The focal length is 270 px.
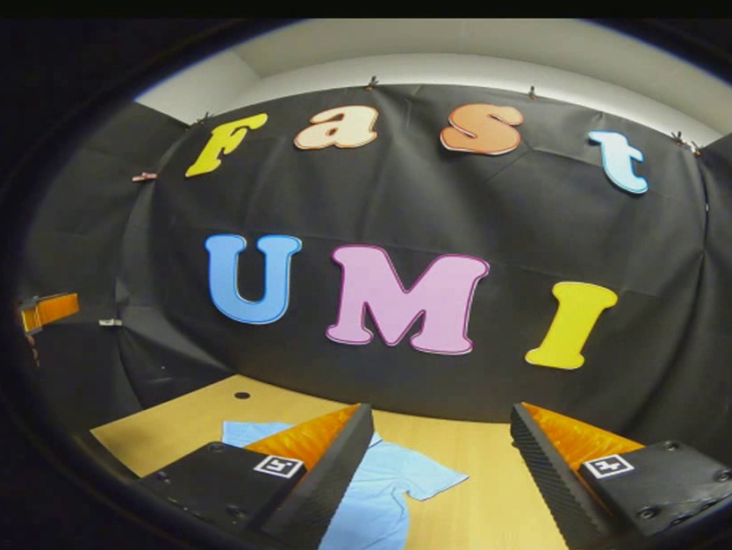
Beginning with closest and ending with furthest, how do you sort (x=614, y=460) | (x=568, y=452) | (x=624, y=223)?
(x=614, y=460), (x=568, y=452), (x=624, y=223)

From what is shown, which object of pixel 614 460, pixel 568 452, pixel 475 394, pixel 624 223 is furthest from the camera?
pixel 475 394

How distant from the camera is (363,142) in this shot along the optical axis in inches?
22.29

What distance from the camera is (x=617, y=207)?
395 mm

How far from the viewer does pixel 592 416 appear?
1.581ft

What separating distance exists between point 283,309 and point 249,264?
185 mm

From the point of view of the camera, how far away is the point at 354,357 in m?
0.679

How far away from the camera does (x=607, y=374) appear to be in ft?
1.497

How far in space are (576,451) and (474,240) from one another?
515 millimetres

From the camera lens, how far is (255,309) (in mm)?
739

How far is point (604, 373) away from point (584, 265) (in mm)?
364

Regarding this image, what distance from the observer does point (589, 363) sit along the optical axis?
47.5 cm

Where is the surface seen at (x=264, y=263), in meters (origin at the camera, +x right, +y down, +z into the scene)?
(-0.287, -0.045, 0.710)

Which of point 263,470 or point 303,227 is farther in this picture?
point 303,227

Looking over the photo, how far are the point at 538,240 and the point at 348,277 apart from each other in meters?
0.430

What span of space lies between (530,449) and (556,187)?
1.903 ft

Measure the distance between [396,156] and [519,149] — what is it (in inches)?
10.63

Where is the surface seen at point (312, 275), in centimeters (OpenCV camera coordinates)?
(-13.4, -0.3, 66.0)

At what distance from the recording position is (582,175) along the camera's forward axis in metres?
0.416

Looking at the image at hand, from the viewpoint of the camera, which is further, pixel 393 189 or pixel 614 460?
pixel 393 189

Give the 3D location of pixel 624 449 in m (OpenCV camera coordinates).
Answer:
(0.090, 0.073, 0.041)

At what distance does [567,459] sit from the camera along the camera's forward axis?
52mm
